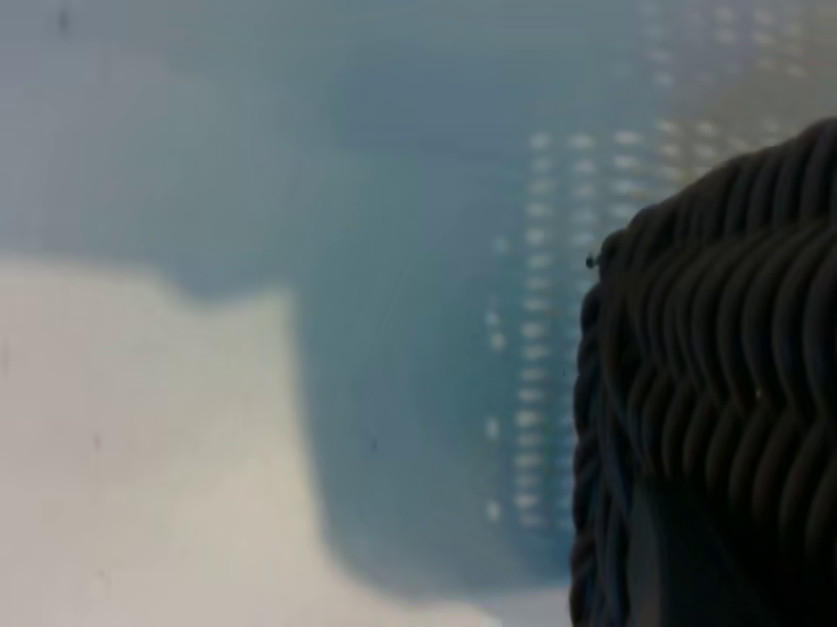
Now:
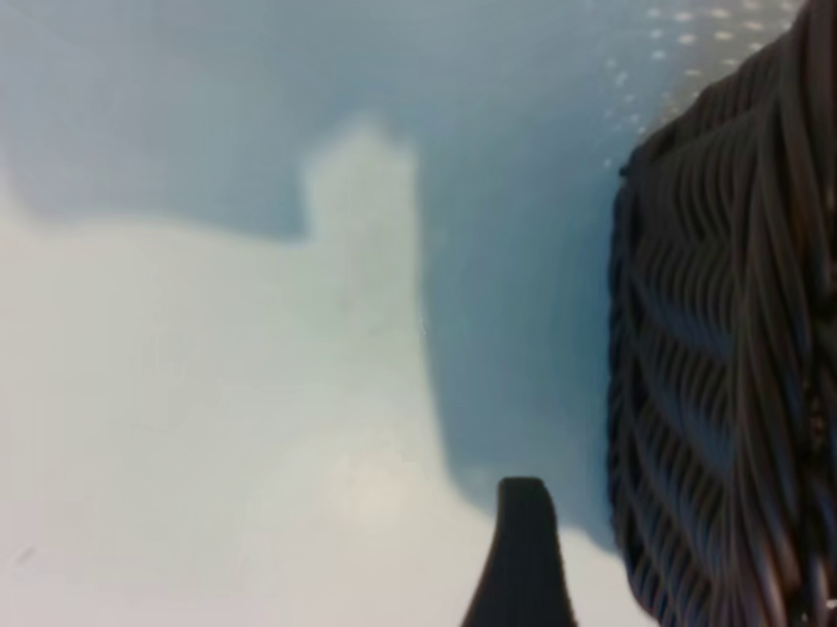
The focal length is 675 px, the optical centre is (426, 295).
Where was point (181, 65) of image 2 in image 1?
out of view
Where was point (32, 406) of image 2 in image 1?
out of view
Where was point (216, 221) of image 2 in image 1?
out of view
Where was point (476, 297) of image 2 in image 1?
out of view
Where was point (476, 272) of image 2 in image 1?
out of view
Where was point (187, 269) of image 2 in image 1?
out of view
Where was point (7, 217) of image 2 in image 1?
out of view
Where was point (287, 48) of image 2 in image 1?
out of view
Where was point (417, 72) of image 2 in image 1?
out of view
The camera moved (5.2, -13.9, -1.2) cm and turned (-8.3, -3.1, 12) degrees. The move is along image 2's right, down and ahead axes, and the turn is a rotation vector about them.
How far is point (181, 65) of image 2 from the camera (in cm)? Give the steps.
Match in image 1: out of view, so can't triangulate
Estimated depth ≈ 14.1 cm
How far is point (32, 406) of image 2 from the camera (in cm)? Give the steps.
Match in image 1: out of view, so can't triangulate
Estimated depth ≈ 14.4 cm
